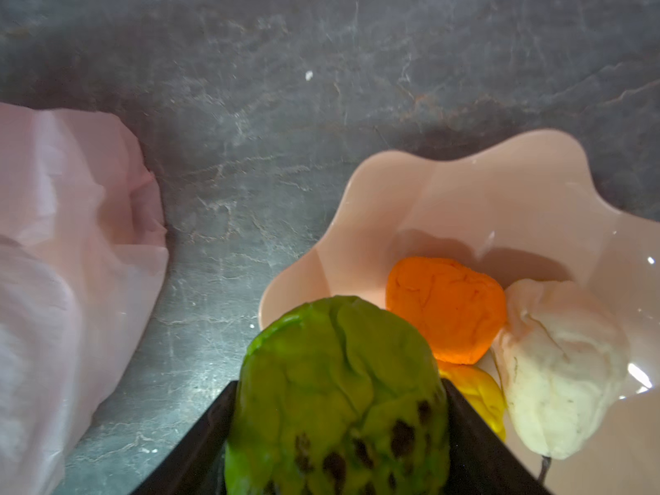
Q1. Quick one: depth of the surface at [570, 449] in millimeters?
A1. 139

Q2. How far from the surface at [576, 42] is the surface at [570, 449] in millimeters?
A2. 261

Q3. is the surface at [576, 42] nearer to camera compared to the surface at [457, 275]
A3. no

